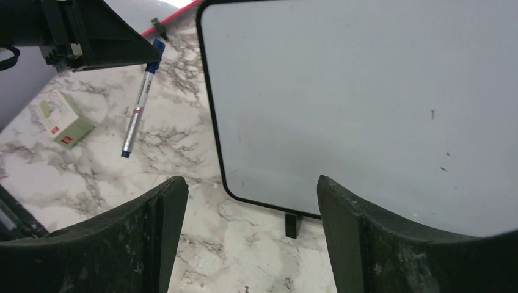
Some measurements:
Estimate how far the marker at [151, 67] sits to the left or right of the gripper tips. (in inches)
My estimate is 4.6 inches left.
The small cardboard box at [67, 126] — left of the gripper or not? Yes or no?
Yes
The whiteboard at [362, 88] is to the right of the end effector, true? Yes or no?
Yes
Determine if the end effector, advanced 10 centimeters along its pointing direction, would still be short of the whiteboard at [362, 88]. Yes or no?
No
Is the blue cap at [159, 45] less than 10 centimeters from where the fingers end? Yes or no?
No
